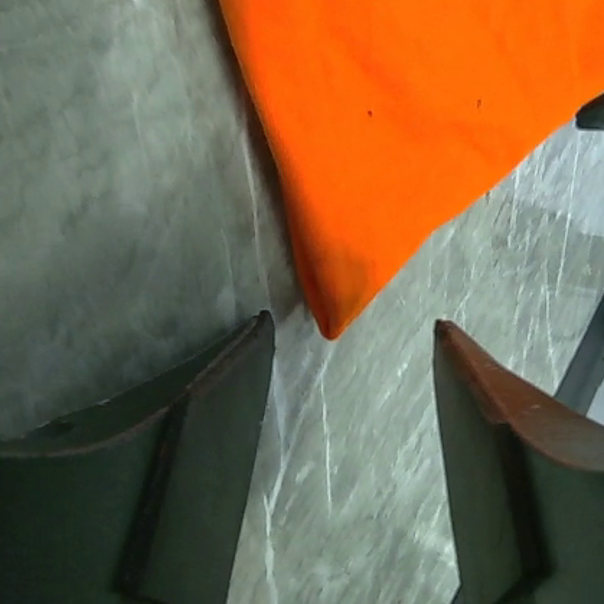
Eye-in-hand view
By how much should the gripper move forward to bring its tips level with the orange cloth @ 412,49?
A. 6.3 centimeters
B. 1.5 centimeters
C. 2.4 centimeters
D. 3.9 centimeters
A
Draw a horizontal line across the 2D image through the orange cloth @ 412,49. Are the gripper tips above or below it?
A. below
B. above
A
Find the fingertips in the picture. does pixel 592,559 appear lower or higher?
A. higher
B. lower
B
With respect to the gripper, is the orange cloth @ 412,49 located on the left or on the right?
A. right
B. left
A
